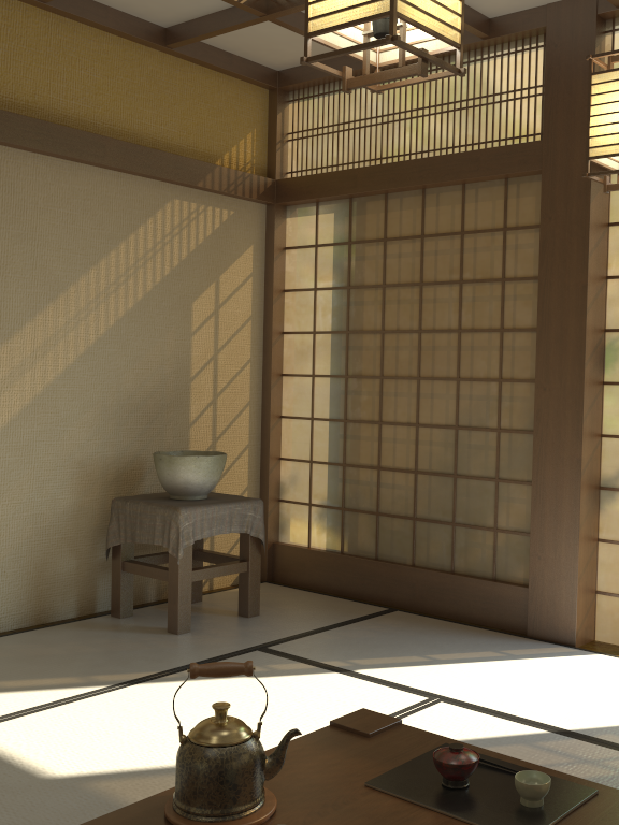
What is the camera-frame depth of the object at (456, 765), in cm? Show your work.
Opposite edges: (456, 742), (456, 789)
Physical span across the view: about 10.1 cm
Apparent span = 789 - 742 = 47 px
Focal length: about 950 px
Depth = focal length * physical span / apparent span = 950 * 10.1 / 47 = 204.1 cm
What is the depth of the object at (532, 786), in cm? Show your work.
Opposite edges: (532, 770), (532, 808)
Physical span across the view: about 7.8 cm
Apparent span = 808 - 770 = 38 px
Depth = focal length * physical span / apparent span = 950 * 7.8 / 38 = 195.0 cm
